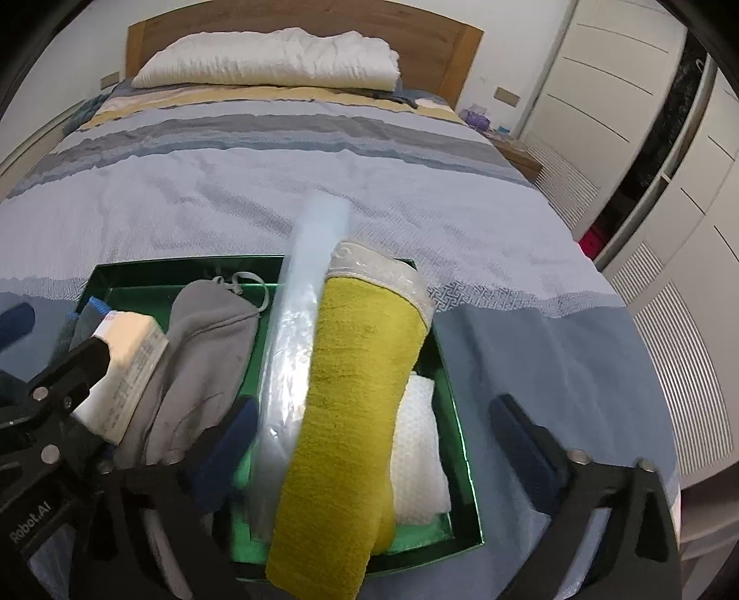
The bedside table located at (513, 153) is more remote from the camera than the white cloth located at (415, 443) by 975 millimetres.
Of the grey sock located at (202, 333) and the yellow rolled towel located at (350, 396), the shallower in depth is the yellow rolled towel.
The camera sees the tissue pack located at (129, 350) at a depth of 113 millimetres.
The distance between the camera and the green tray located at (457, 443) comes out to 171 millimetres.
The Euclidean distance from the spot at (457, 248) to the yellow rolled towel located at (350, 396) measures 251 millimetres.
